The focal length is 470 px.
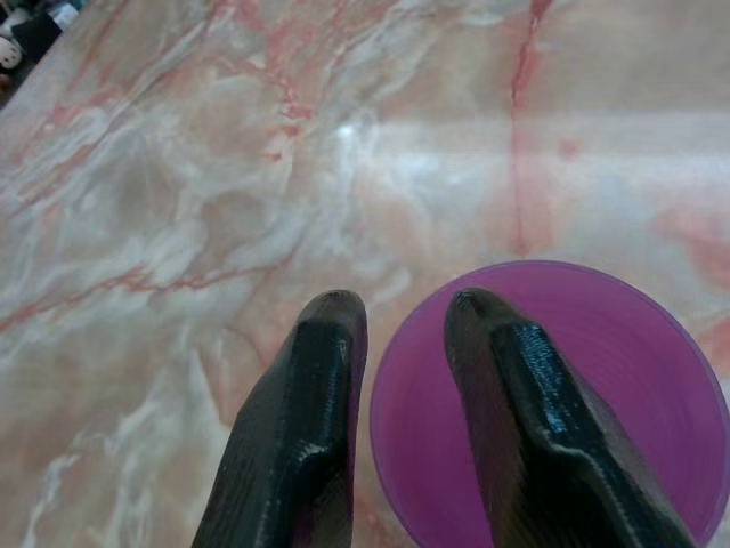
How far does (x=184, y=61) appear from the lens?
46.1 centimetres

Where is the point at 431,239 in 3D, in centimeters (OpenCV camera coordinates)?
(3.3, -1.8, 23.6)

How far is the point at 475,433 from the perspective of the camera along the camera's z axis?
0.276 ft

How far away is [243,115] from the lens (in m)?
0.36

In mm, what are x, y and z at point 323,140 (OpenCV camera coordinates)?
(-29, -89, 308)

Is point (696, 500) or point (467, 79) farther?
point (467, 79)

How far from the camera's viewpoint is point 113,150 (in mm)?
438

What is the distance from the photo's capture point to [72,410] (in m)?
0.29

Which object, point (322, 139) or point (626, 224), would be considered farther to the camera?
point (322, 139)

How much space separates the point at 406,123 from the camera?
0.926 feet

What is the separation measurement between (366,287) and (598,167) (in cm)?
12.5

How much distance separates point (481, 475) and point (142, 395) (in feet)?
0.81

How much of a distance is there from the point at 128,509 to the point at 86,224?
25.6 cm

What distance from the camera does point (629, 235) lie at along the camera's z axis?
0.640 feet

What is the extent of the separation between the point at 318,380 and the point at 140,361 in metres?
0.26

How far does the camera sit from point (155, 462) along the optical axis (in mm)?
244

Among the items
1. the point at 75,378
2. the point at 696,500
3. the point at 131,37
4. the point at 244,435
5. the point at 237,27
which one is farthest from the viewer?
the point at 131,37

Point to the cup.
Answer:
(650, 400)
